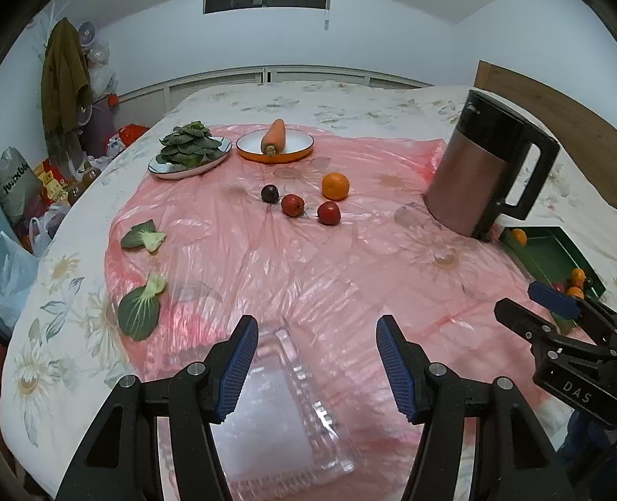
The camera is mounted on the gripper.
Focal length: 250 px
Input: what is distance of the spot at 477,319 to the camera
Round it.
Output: approximately 0.23 m
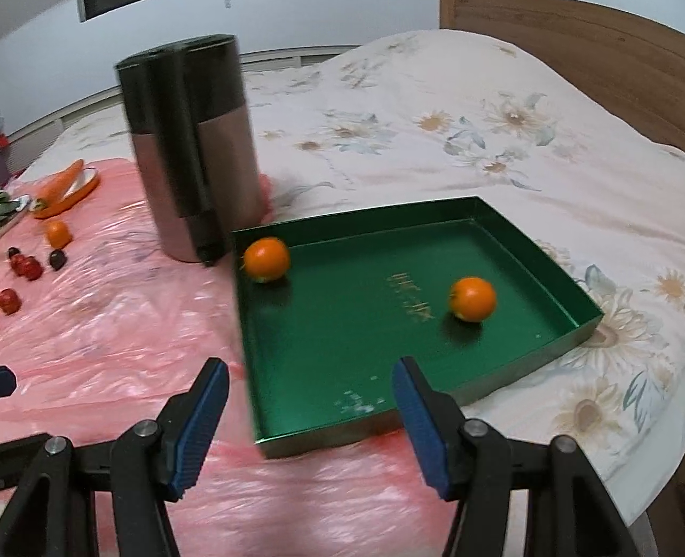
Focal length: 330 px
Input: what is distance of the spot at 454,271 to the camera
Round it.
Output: approximately 0.32 m
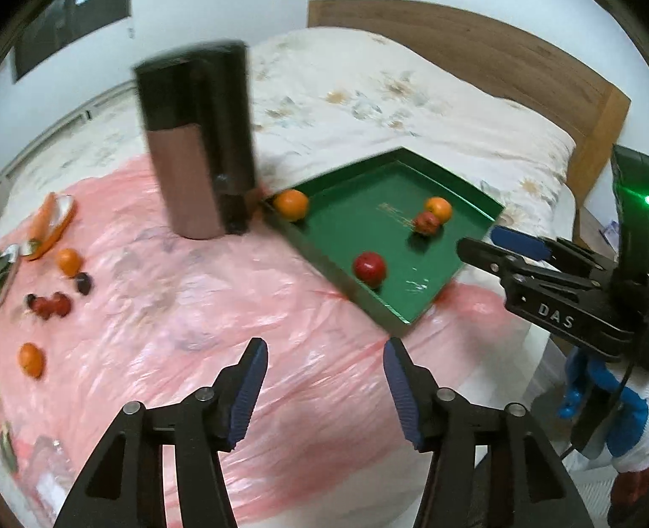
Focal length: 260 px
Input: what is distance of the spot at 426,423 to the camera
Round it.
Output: approximately 0.06 m
